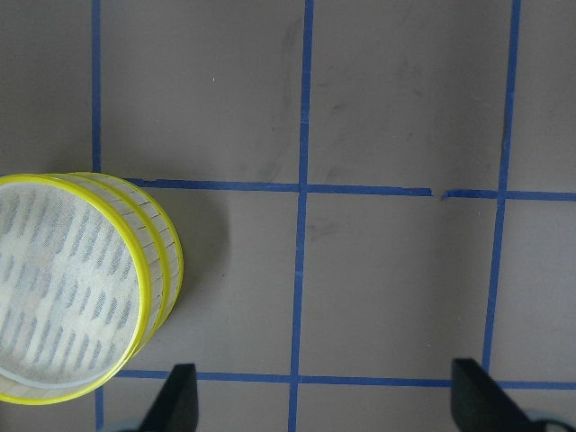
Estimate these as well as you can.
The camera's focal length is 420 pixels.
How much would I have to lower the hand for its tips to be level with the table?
The tips are 34.1 cm up.
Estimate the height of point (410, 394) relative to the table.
It's 0.0 cm up.
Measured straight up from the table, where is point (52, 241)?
Its height is 8.7 cm.
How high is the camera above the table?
It's 49.3 cm up.
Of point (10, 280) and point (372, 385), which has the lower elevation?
It's point (372, 385).
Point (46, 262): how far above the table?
It's 8.7 cm up.
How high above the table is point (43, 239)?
It's 8.7 cm up.
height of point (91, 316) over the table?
Its height is 8.7 cm.
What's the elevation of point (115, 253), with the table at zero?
It's 8.7 cm up.
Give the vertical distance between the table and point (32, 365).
Its height is 8.7 cm.
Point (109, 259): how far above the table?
It's 8.7 cm up.
